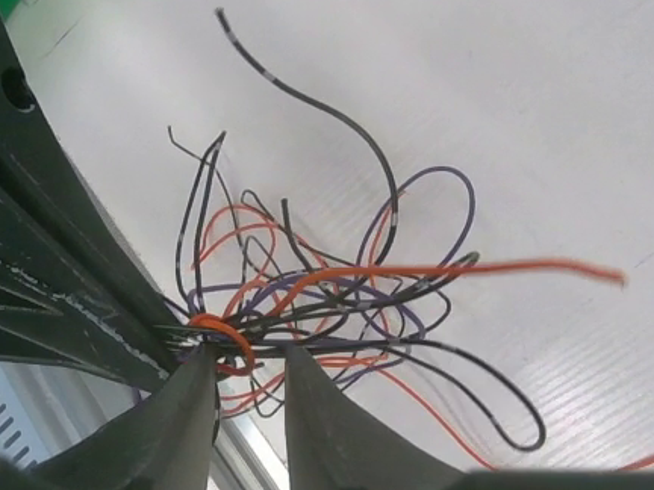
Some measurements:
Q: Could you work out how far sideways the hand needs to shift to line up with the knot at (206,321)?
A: Estimate: 10 millimetres left.
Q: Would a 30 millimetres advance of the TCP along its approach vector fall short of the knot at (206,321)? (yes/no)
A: no
